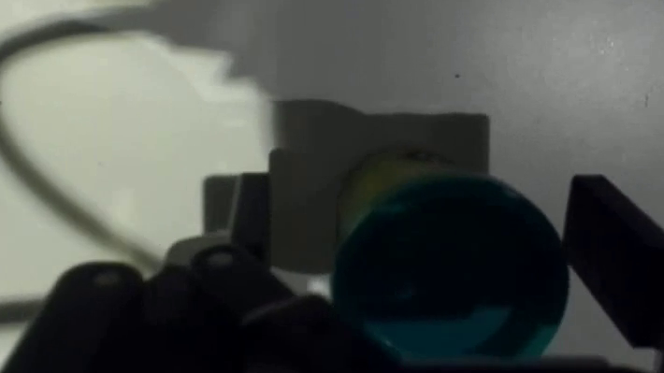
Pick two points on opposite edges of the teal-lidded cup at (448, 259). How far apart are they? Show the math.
Real span ≈ 5.1 cm
Edge pixels: (337, 249), (567, 270)
Span in pixels = √((567 - 337)² + (270 - 249)²) = 231 px
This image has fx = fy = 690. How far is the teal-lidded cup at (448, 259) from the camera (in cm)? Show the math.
Distance = focal length × real span / span in pixels = 690 × 5.1 / 231 = 15.2 cm
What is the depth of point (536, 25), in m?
0.190
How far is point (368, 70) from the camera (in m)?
0.191
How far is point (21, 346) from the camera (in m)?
0.098
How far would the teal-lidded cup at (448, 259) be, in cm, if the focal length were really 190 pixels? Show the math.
Distance = focal length × real span / span in pixels = 190 × 5.1 / 231 = 4.2 cm
